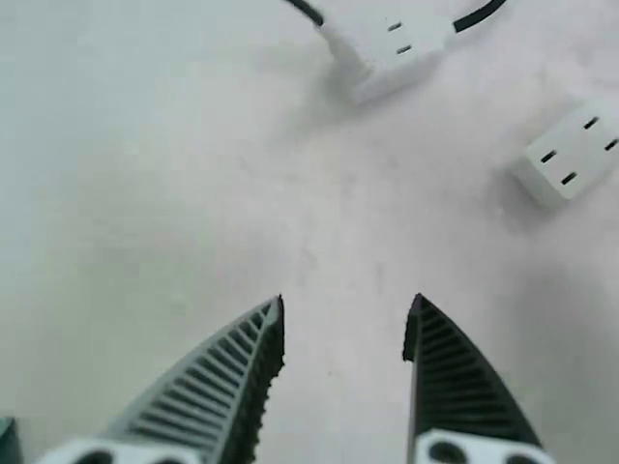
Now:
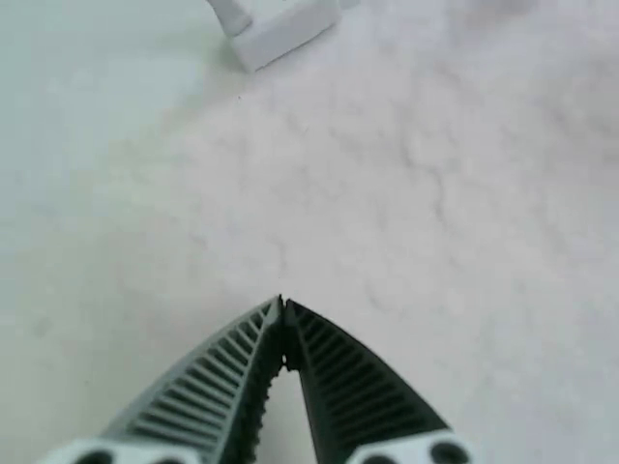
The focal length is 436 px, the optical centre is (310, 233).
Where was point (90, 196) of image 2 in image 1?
[201, 202]
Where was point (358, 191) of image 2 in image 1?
[438, 230]
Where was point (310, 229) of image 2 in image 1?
[396, 257]
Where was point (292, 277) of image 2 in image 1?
[380, 295]
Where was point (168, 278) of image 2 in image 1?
[276, 283]
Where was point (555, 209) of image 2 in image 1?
[593, 266]
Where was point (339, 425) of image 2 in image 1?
on the gripper
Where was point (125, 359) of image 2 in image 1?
hidden
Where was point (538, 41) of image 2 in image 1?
[604, 115]
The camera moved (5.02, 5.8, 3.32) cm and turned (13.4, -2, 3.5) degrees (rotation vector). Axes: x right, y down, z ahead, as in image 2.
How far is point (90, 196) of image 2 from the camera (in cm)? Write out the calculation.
Match in image 1: (201, 202)
Lens distortion: small
With the camera's turn undone = (201, 202) rotated by (-13.4, 2, -3.5) degrees = (217, 311)
Disparity in x = 217 - 90 = 127 px
Pixels from centre = 217 - 310 = -93 px
Depth = (focal length * move right - pixels from centre * move ahead) / disparity = (436 * 5.02 - (-93) * 3.32) / 127 = (2188.72 - (-308.76)) / 127 = 2497.48 / 127 = 19.7 cm
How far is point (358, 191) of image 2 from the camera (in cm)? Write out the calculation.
Match in image 1: (438, 230)
Lens distortion: small
With the camera's turn undone = (438, 230) rotated by (-13.4, 2, -3.5) degrees = (461, 325)
Disparity in y = 325 - 191 = 134 px
Pixels from centre = 325 - 233 = 92 px
Depth = (focal length * move down - pixels from centre * move ahead) / disparity = (436 * 5.8 - 92 * 3.32) / 134 = (2528.8 - 305.44) / 134 = 2223.36 / 134 = 16.6 cm
